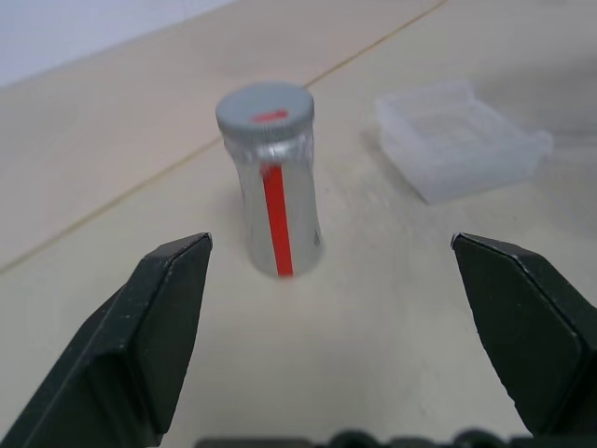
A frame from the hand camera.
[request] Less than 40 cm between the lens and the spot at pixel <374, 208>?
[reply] yep
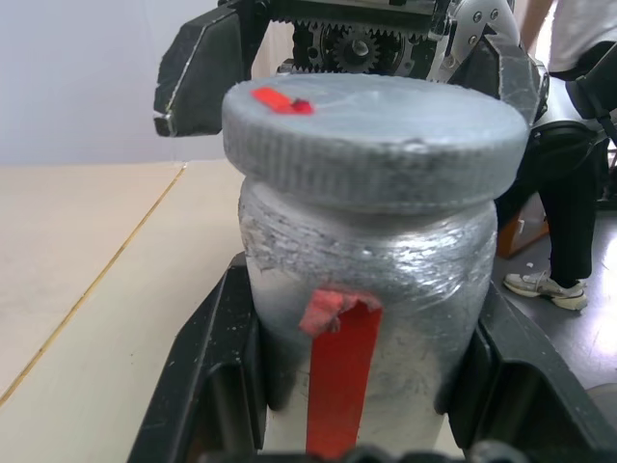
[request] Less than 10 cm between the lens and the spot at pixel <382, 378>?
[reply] yep
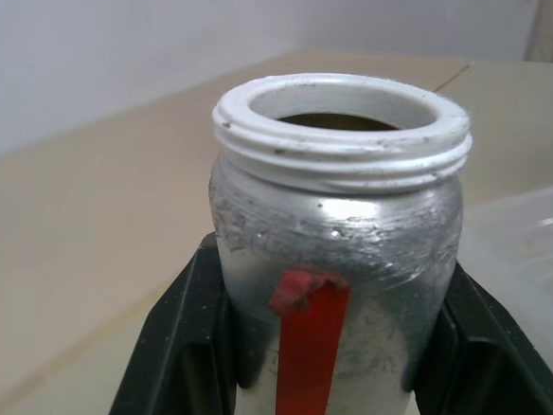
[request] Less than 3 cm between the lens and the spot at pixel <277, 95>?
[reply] nope
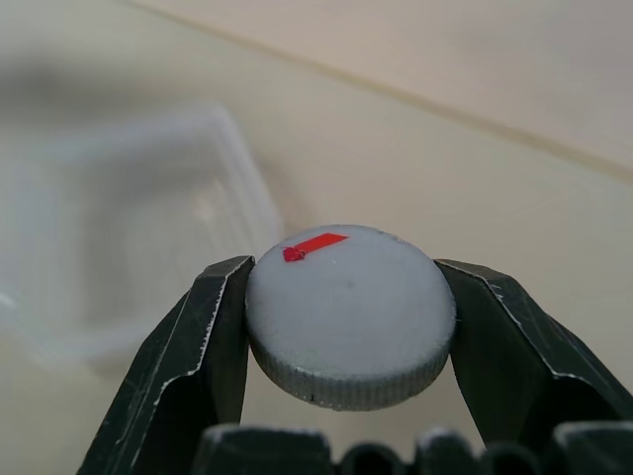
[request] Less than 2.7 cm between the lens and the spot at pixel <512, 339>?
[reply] nope
